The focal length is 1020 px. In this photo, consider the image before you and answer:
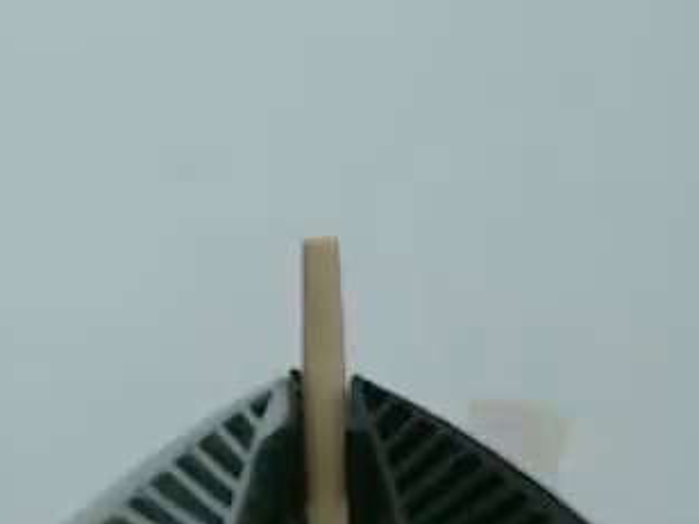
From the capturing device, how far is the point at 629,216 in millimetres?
496

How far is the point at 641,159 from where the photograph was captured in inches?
19.55

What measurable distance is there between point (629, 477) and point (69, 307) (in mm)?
277

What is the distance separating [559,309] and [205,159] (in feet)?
0.598

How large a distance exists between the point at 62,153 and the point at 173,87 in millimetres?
57

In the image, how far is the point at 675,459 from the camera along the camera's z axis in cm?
50.4

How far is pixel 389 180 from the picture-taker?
0.477m

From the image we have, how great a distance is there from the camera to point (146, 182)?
46.3cm

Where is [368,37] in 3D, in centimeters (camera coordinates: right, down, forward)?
(0.9, -10.6, 47.9)

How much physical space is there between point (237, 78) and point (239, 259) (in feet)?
0.274

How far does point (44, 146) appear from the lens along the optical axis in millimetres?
462

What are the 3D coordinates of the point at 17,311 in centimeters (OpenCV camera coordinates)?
(-14.3, 2.1, 45.3)

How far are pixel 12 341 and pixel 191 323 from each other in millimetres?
75

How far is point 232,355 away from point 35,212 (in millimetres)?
107

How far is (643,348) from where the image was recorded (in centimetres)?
50.0

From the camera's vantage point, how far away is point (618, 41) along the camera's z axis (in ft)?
1.627

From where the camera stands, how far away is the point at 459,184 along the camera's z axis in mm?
482

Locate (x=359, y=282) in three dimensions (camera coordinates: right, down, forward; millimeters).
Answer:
(5, 9, 475)
